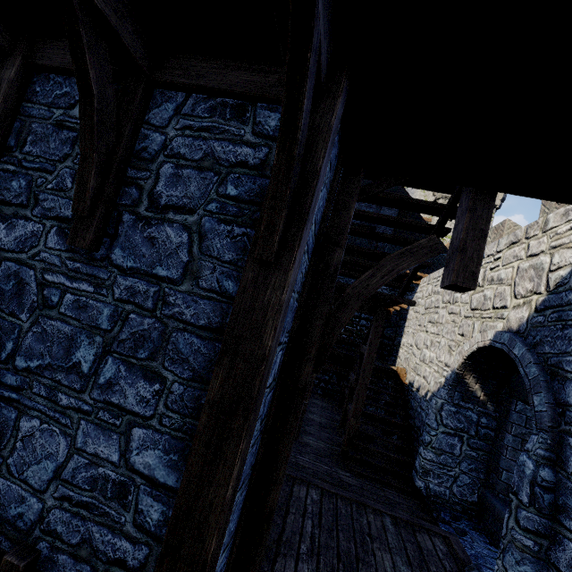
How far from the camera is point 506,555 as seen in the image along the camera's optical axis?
3.49m

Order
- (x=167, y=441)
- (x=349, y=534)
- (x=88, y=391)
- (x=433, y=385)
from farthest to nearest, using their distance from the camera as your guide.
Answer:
1. (x=433, y=385)
2. (x=349, y=534)
3. (x=88, y=391)
4. (x=167, y=441)

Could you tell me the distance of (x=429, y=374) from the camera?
8117 millimetres

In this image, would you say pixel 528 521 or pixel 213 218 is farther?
pixel 528 521

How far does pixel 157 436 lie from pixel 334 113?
104 inches

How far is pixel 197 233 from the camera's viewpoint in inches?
87.6

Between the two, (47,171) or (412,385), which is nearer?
(47,171)

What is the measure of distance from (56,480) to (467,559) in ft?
20.2

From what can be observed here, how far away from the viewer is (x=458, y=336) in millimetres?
6891

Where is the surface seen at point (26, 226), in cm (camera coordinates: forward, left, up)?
(249, 226, 52)

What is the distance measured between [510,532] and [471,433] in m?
3.16

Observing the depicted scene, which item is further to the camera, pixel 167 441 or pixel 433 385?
pixel 433 385

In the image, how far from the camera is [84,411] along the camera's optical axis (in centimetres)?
218

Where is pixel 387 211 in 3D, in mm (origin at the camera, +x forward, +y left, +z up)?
(17797, -6312, 4644)

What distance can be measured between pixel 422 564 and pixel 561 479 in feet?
8.21

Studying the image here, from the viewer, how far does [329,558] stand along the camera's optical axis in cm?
398

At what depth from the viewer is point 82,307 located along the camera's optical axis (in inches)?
90.6

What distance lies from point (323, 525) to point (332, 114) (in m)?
5.66

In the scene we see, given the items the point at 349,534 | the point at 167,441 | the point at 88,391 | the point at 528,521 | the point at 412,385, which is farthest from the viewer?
the point at 412,385

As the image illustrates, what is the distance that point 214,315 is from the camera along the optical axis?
2.12 m

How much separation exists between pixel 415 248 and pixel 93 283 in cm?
314

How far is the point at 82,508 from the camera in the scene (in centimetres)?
208

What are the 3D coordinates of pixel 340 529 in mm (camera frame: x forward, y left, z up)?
(4602, -884, -3919)
